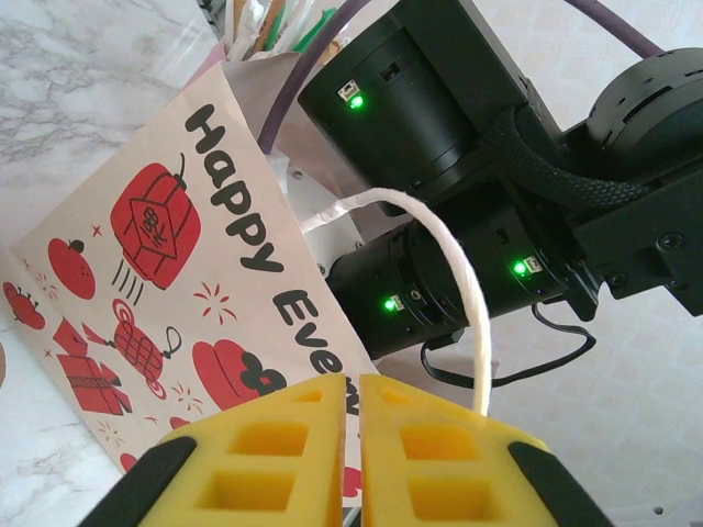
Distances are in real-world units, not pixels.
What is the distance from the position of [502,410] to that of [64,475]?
562 mm

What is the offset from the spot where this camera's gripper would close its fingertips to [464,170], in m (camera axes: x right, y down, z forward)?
(0.039, -0.061, 0.054)

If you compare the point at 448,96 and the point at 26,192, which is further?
the point at 26,192

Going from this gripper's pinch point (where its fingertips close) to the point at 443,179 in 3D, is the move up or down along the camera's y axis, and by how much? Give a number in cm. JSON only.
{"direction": "up", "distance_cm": 5.9}

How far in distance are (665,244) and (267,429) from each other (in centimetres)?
11.9

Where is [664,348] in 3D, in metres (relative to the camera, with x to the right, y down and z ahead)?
(0.383, 0.106, 0.519)

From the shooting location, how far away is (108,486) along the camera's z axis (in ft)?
1.025

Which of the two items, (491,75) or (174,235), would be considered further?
(174,235)

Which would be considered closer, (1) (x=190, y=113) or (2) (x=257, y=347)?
(1) (x=190, y=113)

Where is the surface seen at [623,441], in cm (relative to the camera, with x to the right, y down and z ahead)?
(36.7, 24.2, 57.2)

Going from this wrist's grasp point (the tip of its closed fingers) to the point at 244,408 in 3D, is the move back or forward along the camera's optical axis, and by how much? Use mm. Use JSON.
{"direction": "back", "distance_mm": 22}

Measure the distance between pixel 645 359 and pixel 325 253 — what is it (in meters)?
0.510

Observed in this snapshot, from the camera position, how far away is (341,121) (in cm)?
15.1

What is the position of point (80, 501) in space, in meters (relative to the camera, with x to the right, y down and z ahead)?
(-0.188, 0.168, 0.298)

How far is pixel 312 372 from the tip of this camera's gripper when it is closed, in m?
0.087

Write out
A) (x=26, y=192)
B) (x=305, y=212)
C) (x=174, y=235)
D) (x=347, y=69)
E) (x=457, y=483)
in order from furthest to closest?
(x=26, y=192) → (x=305, y=212) → (x=174, y=235) → (x=347, y=69) → (x=457, y=483)

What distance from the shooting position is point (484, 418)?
2.79 inches

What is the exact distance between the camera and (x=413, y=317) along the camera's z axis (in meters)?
0.188

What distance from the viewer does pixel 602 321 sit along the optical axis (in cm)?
54.7

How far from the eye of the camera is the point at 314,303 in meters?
0.164

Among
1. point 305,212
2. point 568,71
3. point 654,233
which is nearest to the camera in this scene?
point 654,233

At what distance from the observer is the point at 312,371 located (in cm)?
17.9

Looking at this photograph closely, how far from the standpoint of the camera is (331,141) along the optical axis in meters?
0.163

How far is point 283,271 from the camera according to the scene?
163 mm

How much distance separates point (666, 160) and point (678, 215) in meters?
0.016

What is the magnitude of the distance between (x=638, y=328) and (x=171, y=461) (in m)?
0.608

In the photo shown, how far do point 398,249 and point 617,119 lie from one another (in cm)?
9.2
